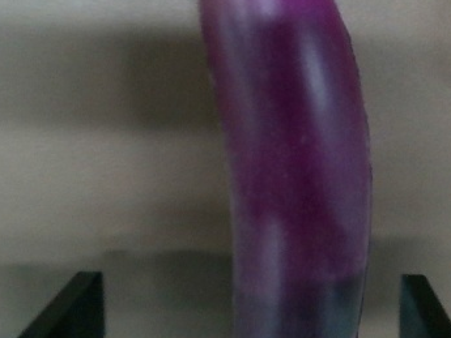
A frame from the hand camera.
Break down the path from the hand to the eggplant @ <288, 169> into its three gripper-frame parts. (in inches) Don't use digits.
right zero inches, up two inches, back two inches
